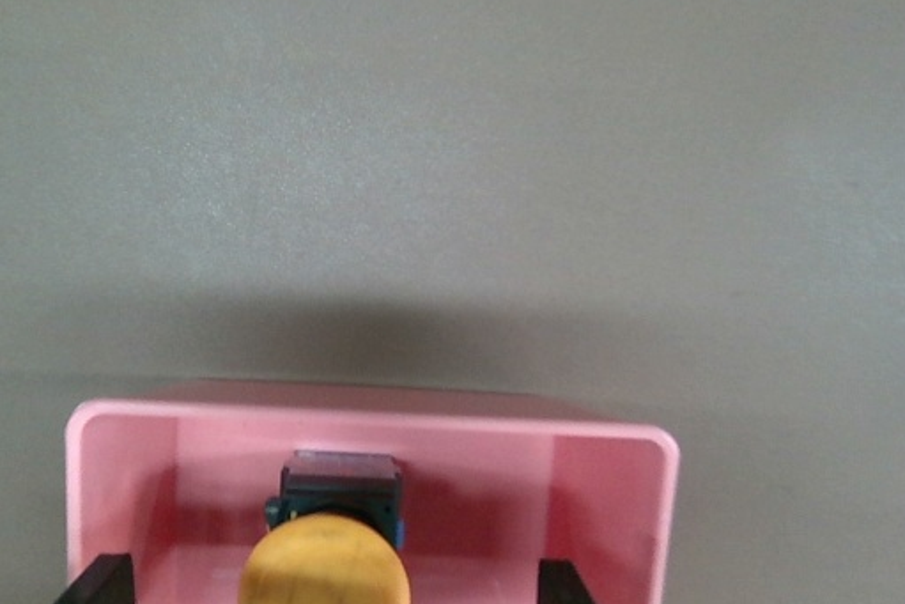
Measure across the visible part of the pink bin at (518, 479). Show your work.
True size ~ 14.2 cm
Opposite edges: (69, 565), (665, 565)
Size in the image = 665 - 69 = 596 px
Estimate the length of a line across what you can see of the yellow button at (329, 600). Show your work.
True size ~ 3.7 cm
Opposite edges: (239, 600), (409, 600)
Size in the image = 409 - 239 = 170 px
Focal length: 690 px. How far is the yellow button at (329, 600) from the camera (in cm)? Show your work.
Depth = focal length * true size / size in the image = 690 * 3.7 / 170 = 15.0 cm
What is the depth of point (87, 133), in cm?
21.5
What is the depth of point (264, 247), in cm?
22.2
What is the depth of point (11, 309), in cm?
21.9
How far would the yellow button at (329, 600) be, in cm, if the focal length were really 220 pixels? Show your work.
Depth = focal length * true size / size in the image = 220 * 3.7 / 170 = 4.8 cm
